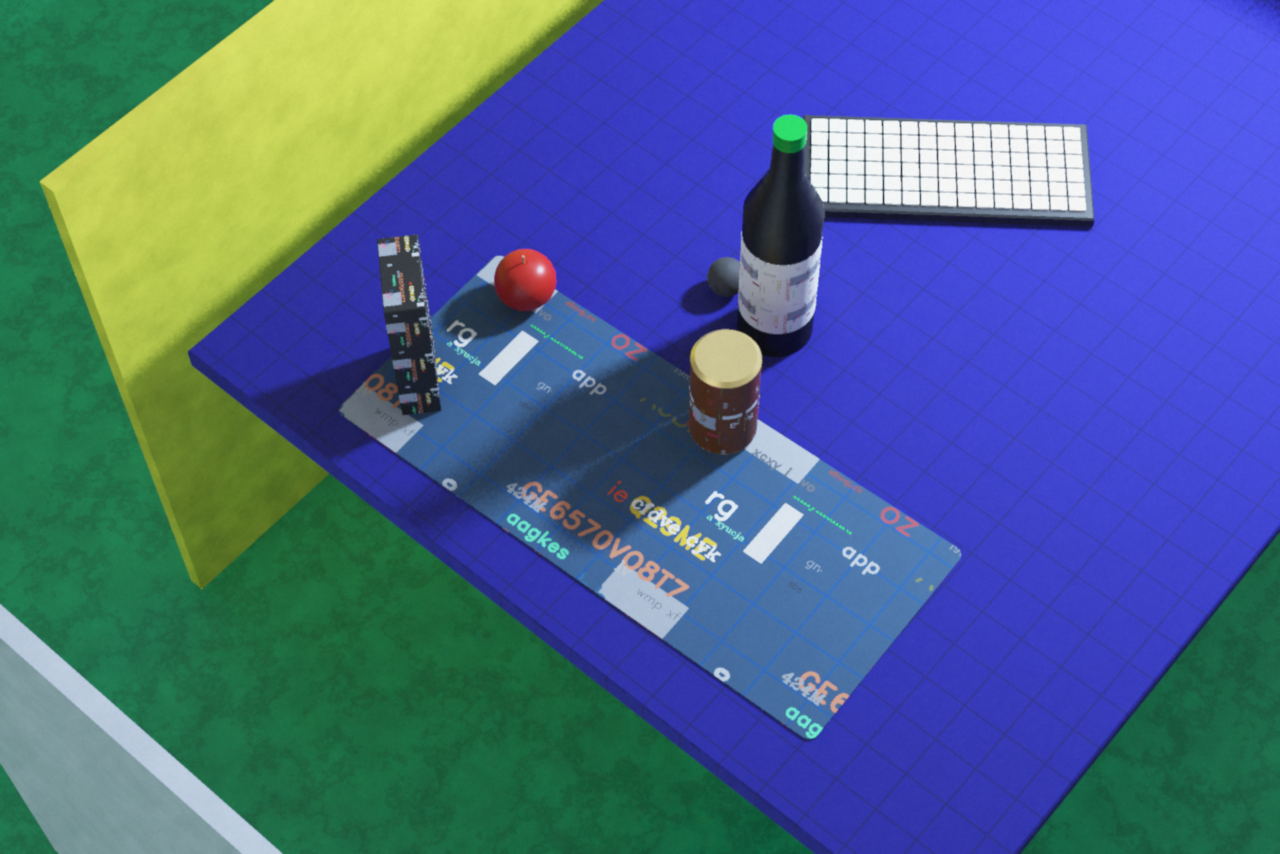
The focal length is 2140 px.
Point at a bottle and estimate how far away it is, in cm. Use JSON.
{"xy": [781, 248], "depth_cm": 197.6}
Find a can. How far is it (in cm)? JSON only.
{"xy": [724, 391], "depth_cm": 196.4}
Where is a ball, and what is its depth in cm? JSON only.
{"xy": [724, 276], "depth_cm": 213.3}
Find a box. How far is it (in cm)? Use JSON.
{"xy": [409, 324], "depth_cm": 196.4}
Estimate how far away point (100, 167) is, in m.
2.087
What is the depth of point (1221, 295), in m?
2.160
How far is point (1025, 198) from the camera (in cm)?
220.9
